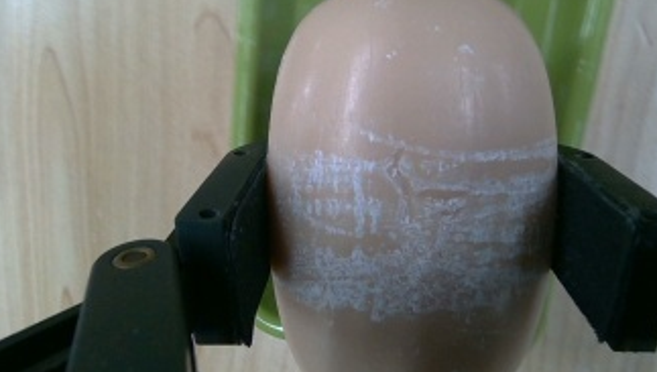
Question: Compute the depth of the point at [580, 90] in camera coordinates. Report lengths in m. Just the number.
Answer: 0.101

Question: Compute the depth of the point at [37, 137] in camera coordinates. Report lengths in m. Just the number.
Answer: 0.176

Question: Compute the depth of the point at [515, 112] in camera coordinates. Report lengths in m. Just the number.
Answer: 0.066

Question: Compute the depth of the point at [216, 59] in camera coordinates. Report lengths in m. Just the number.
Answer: 0.154

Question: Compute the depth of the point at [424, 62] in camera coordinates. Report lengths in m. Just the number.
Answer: 0.064

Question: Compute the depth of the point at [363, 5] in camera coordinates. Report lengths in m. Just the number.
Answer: 0.068

